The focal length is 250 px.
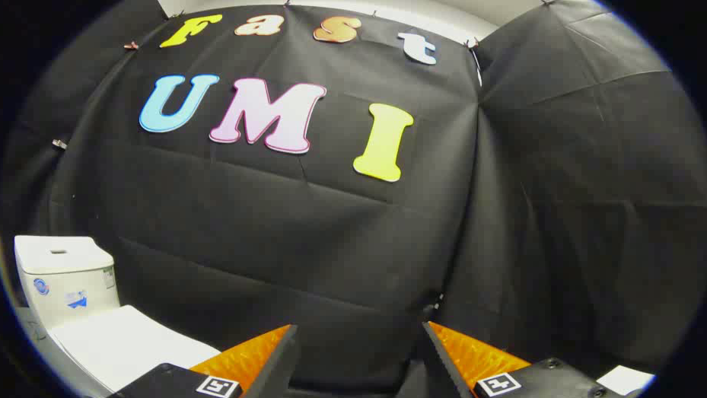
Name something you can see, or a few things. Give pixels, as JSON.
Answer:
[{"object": "lid", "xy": [125, 345]}, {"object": "toilet", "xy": [90, 319]}]

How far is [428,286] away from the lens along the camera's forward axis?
0.779 metres

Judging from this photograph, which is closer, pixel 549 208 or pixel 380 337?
pixel 549 208

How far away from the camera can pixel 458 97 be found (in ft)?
3.144

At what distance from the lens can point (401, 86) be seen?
90.0 centimetres

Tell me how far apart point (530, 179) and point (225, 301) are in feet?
3.474

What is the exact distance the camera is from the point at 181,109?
726mm

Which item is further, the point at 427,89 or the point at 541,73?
the point at 427,89

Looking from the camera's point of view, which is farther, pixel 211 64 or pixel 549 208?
pixel 211 64

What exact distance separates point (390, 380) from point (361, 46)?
158.0cm

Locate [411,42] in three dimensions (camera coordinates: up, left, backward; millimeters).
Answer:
(909, -273, -983)

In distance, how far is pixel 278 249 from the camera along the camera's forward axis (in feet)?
2.329

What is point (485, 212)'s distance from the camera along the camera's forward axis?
30.14 inches

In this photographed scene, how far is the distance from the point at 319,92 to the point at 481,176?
688 mm

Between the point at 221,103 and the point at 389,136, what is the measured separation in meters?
0.625

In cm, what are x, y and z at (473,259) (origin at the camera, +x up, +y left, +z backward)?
(-22.1, -39.8, -73.4)

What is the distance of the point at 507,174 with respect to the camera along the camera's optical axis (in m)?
0.745

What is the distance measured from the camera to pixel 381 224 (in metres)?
0.782
